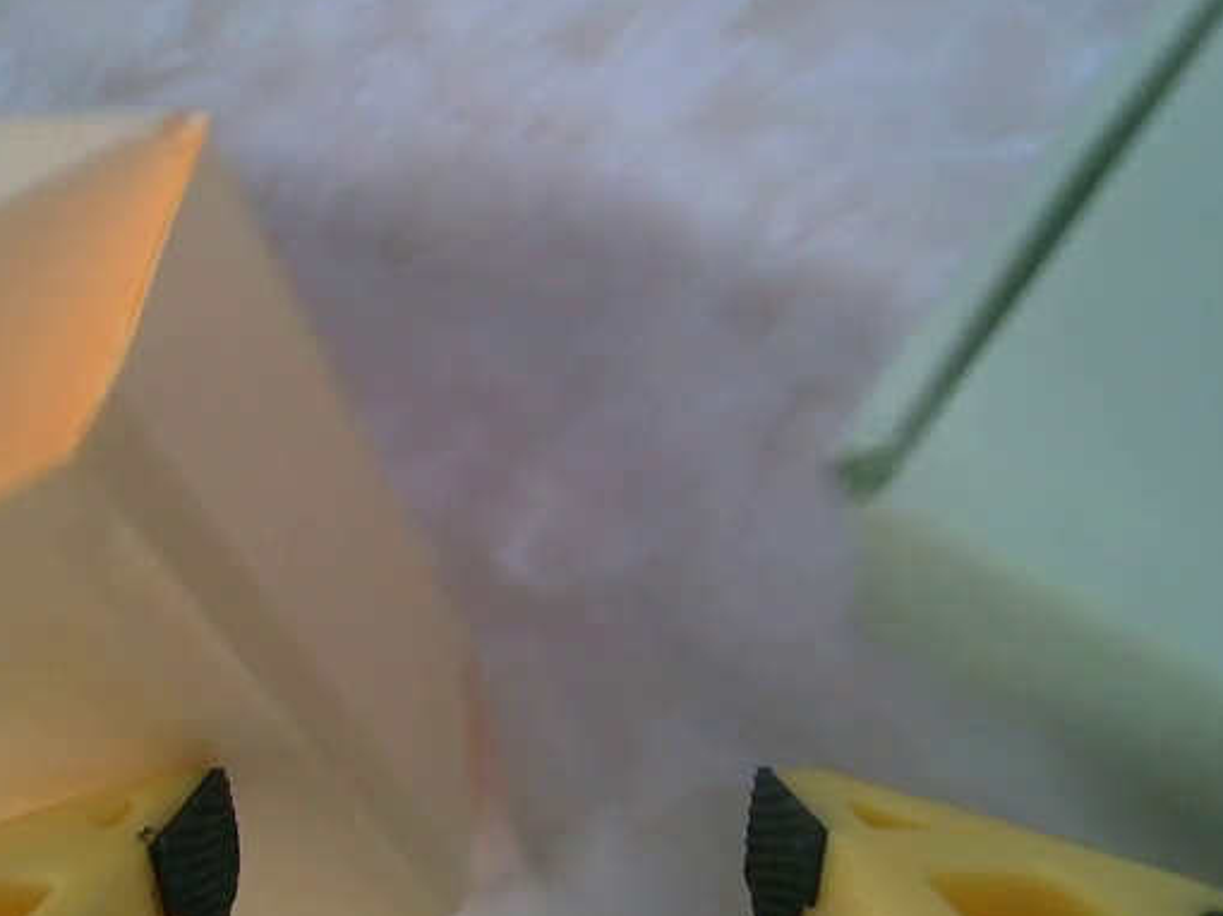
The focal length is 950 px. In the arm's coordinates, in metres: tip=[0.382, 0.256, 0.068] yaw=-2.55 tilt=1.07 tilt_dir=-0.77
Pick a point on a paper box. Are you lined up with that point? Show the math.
Paper box: pixel (17, 552)
Going straight down, the gripper lands at: (627, 897)
Gap right in the picture ≈ -0.021 m
Gap up in the picture ≈ 0.010 m
Picture right, in the arm's axes = (cos(yaw), sin(yaw)) = (cos(-2.55), sin(-2.55)) = (-0.830, -0.558)
Picture up, in the arm's axes = (-sin(yaw), cos(yaw)) = (0.558, -0.830)
Move = gap right × picture right + gap up × picture up = -0.021 × (-0.830, -0.558) + 0.010 × (0.558, -0.830) = (0.023, 0.003) m
Goal = tip + move = (0.382, 0.256) + (0.023, 0.003) = (0.405, 0.259) m
Length of the move = √(0.023² + 0.003²) = 0.023 m
Lined up (within 0.02 m)? 0.023 ≥ 0.02, so no
